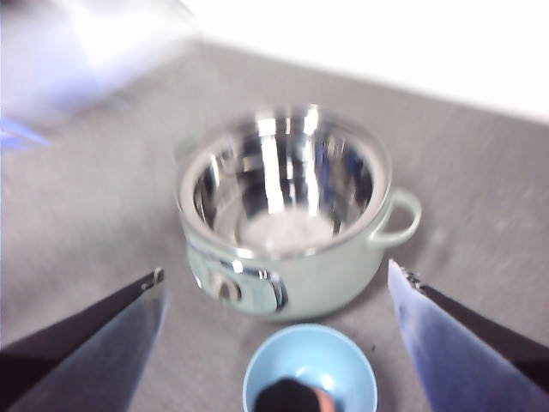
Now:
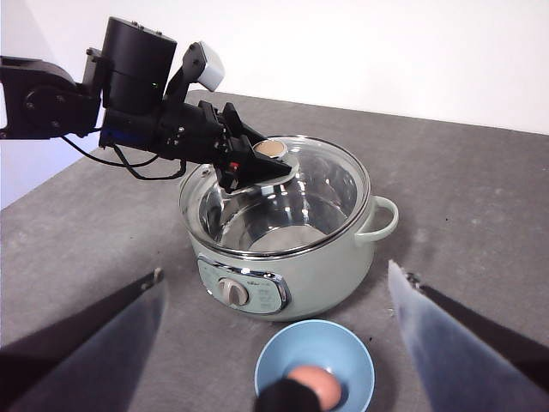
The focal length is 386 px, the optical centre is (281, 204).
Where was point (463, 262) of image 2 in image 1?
[483, 271]
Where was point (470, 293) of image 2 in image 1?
[487, 308]
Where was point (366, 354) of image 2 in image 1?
[368, 368]
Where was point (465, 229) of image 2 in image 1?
[488, 233]
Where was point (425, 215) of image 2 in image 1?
[445, 213]
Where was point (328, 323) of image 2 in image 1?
[327, 331]
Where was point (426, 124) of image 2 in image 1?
[455, 107]
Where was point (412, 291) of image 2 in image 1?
on the gripper
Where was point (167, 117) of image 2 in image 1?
moved
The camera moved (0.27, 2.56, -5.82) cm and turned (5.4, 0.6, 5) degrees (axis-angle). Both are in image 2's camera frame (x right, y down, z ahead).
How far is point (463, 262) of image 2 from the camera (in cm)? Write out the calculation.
Same point in image 1: (483, 271)
Lens distortion: small
With the camera's turn undone = (483, 271) rotated by (-5.4, -0.6, -5) degrees = (488, 291)
Shift in y = 291 − 262 = 29 px
Pixels from centre = 291 − 204 = 87 px
Depth = (focal length × move down − pixels from centre × move ahead) ÷ shift = (386 × 2.56 − 87 × (-5.82)) ÷ 29 = (988.16 − (-506.34)) ÷ 29 = 1494.5 ÷ 29 = 51.5 cm
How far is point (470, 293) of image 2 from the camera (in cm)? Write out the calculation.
Same point in image 1: (487, 308)
Lens distortion: small
With the camera's turn undone = (487, 308) rotated by (-5.4, -0.6, -5) degrees = (498, 329)
Shift in y = 329 − 293 = 36 px
Pixels from centre = 329 − 204 = 125 px
Depth = (focal length × move down − pixels from centre × move ahead) ÷ shift = (386 × 2.56 − 125 × (-5.82)) ÷ 36 = (988.16 − (-727.5)) ÷ 36 = 1715.66 ÷ 36 = 47.7 cm
